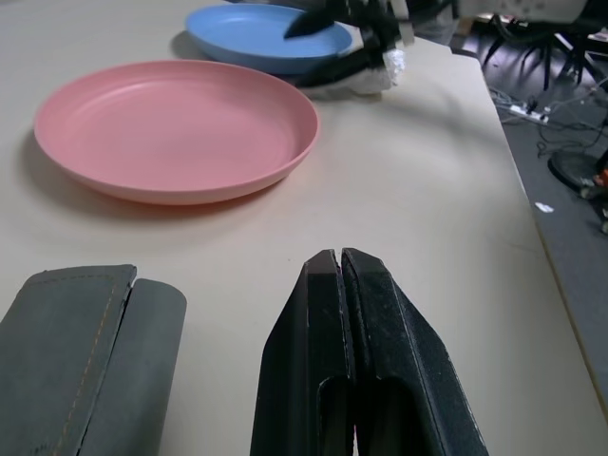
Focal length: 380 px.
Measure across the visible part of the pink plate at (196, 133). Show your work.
True span: about 18.6 cm
Edge pixels: (35, 133), (316, 133)
Span in the image = 316 - 35 = 281 px
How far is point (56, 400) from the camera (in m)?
0.121
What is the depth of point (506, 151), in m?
0.359
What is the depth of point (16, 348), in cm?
13.4
